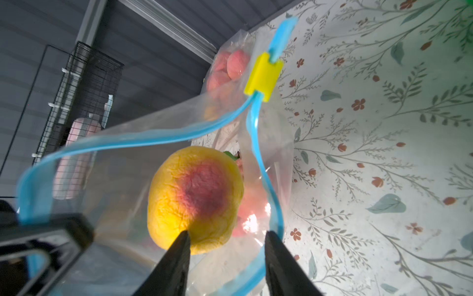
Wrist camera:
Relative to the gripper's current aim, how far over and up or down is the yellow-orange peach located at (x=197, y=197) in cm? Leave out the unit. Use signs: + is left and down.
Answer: [+2.0, -1.8]
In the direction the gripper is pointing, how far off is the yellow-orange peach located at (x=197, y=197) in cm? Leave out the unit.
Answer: 1.2
